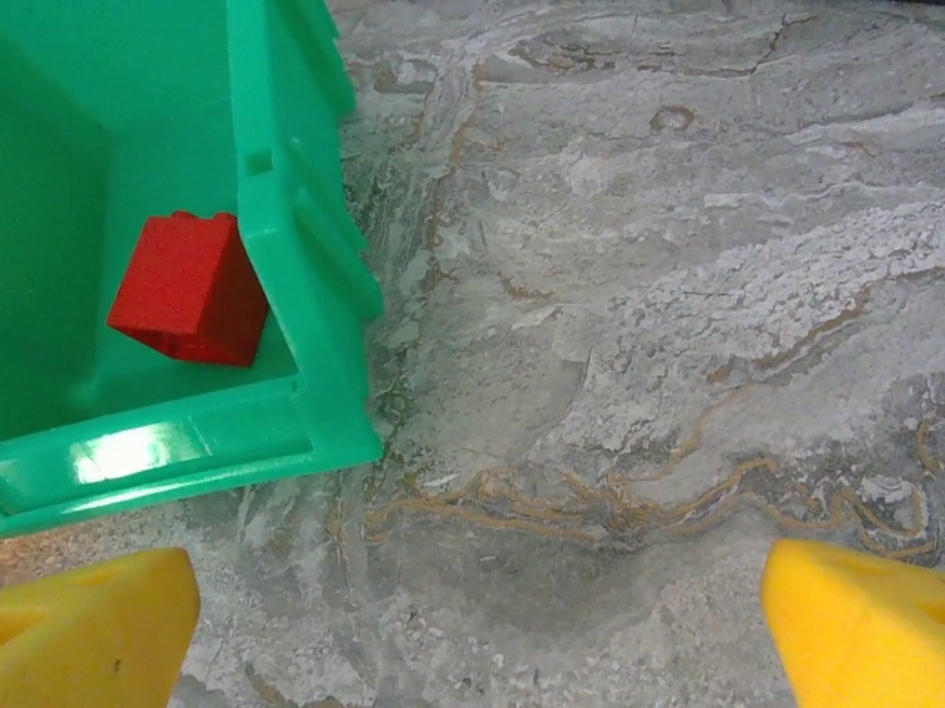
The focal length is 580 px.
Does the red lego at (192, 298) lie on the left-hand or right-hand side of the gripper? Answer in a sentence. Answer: Relative to the gripper, the red lego at (192, 298) is on the left.
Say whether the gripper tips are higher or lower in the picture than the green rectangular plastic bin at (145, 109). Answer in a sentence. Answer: In the picture, the gripper tips appear lower than the green rectangular plastic bin at (145, 109).
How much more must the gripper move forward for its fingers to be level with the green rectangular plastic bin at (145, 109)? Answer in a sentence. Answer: The fingertips would come level with the green rectangular plastic bin at (145, 109) after a forward move of 18.7 cm.
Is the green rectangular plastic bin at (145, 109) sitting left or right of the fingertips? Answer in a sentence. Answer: Relative to my fingers, the green rectangular plastic bin at (145, 109) is on my left.
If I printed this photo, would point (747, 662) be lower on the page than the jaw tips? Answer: Yes.
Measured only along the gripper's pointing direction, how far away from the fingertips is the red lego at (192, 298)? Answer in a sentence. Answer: In the gripper's forward direction, the gap from the tips to the red lego at (192, 298) measures 9.1 cm.
